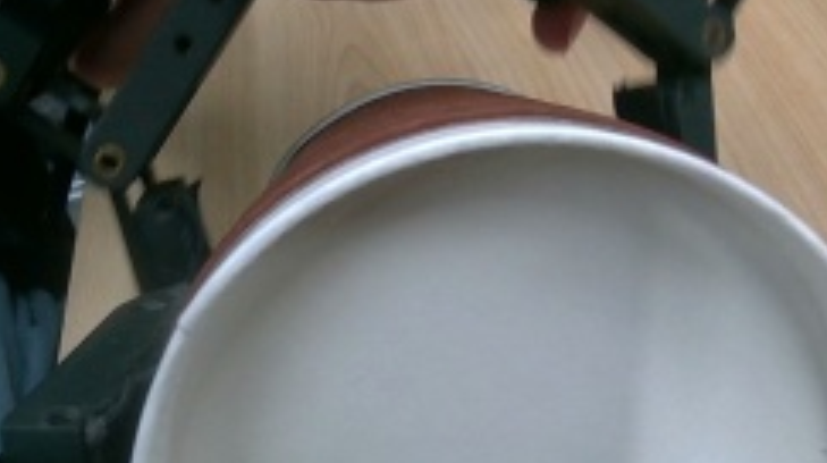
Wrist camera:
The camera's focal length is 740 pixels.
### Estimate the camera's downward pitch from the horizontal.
49 degrees

